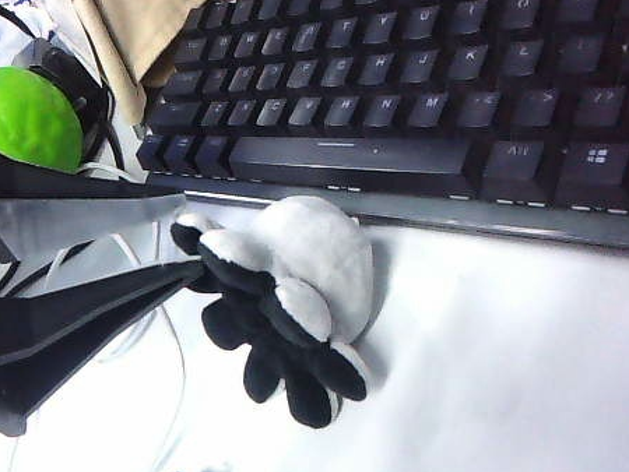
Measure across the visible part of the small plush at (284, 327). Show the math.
Physical size ≈ 8.1 cm
Endpoints: (266, 208), (299, 422)
Apparent size = √((299 − 266)² + (422 − 208)²) = 217 px
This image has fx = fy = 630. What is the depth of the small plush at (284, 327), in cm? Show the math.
Distance = focal length × physical size / apparent size = 630 × 8.1 / 217 = 23.5 cm
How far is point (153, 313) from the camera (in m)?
0.32
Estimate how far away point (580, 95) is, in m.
0.20
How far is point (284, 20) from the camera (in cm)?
30.2
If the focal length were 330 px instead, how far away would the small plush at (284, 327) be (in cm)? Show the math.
Distance = focal length × physical size / apparent size = 330 × 8.1 / 217 = 12.3 cm
